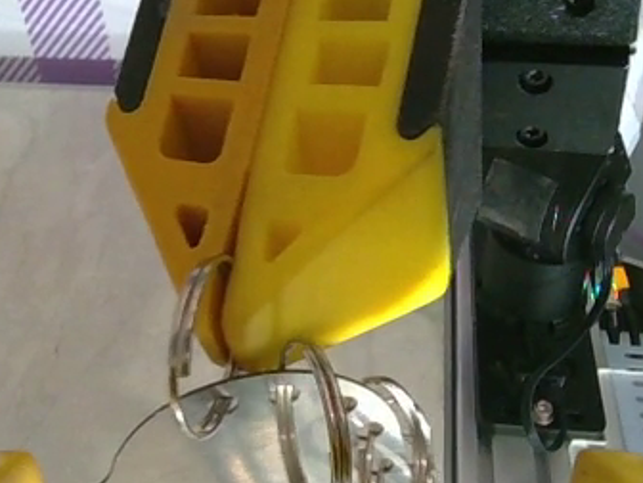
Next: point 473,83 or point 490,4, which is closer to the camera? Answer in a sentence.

Between point 473,83 and point 490,4, the lens is nearest to point 473,83.

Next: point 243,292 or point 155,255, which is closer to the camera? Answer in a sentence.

Between point 243,292 and point 155,255, the lens is nearest to point 243,292.

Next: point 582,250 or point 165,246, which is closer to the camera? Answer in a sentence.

Between point 582,250 and point 165,246, the lens is nearest to point 165,246.

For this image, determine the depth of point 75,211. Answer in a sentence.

Looking through the camera, point 75,211 is about 58.1cm away.

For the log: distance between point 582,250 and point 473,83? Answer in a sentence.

Going straight from point 582,250 to point 473,83 covers 31.4cm.

